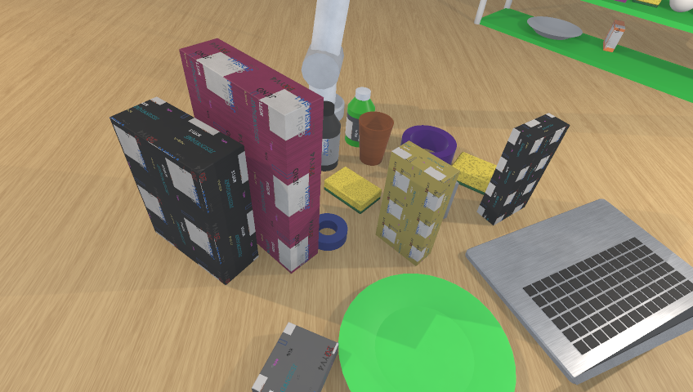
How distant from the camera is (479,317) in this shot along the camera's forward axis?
548 mm

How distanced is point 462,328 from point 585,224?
33.2 centimetres

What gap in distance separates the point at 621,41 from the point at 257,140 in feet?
4.94

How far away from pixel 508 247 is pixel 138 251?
0.58m

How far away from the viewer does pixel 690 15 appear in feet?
3.58

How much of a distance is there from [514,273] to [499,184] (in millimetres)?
145

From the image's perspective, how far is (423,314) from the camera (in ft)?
1.82

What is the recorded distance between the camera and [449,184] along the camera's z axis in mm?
518

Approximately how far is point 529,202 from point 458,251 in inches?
8.12

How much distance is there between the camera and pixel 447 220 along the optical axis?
2.285ft

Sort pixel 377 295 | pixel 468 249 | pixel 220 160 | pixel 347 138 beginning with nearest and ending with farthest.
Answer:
pixel 220 160 < pixel 377 295 < pixel 468 249 < pixel 347 138

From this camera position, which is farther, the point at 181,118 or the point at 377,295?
the point at 377,295

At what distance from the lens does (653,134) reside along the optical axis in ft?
3.14

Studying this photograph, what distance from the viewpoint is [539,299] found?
0.58 m

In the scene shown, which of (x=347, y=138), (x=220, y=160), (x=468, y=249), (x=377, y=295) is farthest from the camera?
(x=347, y=138)

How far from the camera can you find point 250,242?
57.1 cm

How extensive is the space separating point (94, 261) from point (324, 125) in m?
0.42

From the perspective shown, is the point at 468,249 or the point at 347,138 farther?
the point at 347,138

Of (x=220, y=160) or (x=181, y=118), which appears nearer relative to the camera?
(x=220, y=160)

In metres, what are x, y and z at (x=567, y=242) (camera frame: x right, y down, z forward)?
(0.373, 0.078, 0.663)

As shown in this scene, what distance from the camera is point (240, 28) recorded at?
48.36 inches

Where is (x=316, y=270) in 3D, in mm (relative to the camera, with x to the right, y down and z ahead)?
(-45, 114, 599)

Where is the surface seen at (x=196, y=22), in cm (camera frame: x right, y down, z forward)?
(-47.3, -54.7, 124.0)
